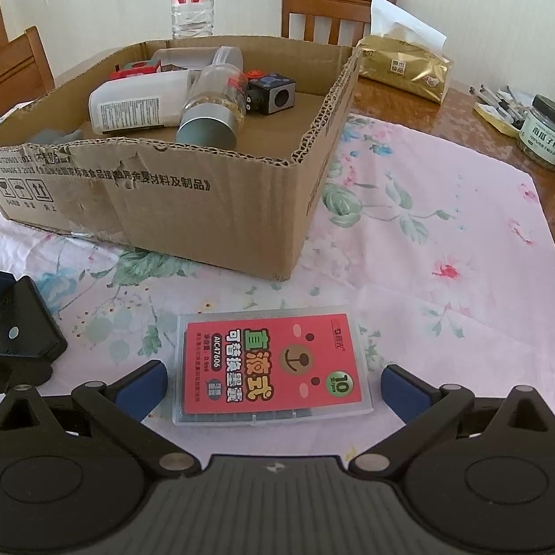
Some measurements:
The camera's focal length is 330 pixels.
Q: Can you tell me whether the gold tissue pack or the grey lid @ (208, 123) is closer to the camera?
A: the grey lid
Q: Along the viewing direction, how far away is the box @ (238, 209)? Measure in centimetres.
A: 13.5 cm
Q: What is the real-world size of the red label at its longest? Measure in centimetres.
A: 7.8 cm
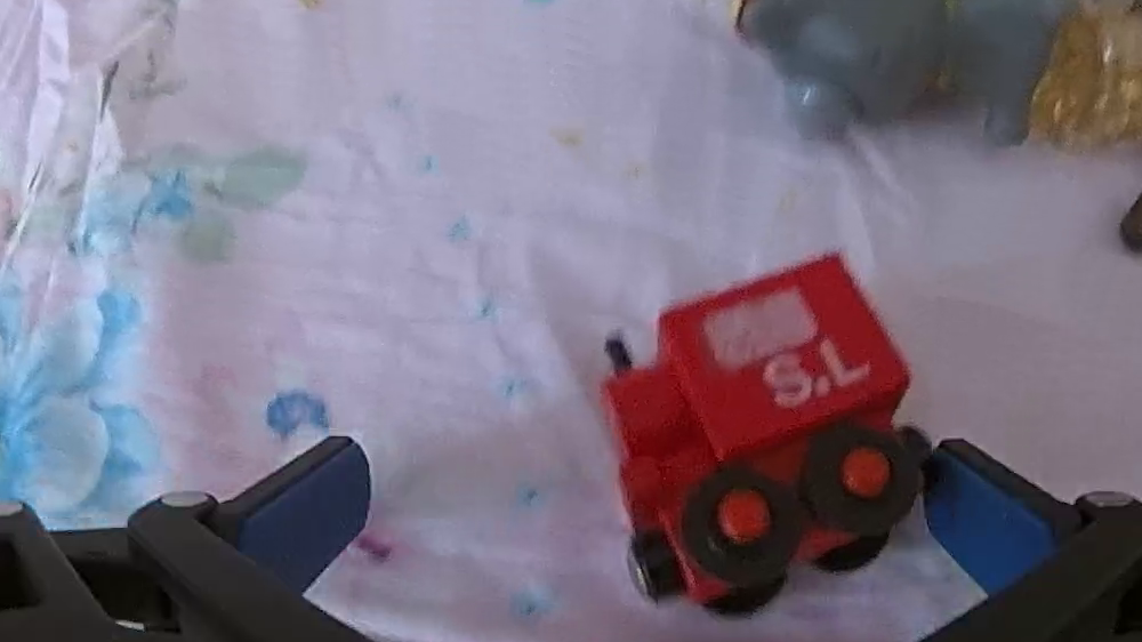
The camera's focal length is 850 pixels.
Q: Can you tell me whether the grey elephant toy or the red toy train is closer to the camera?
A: the red toy train
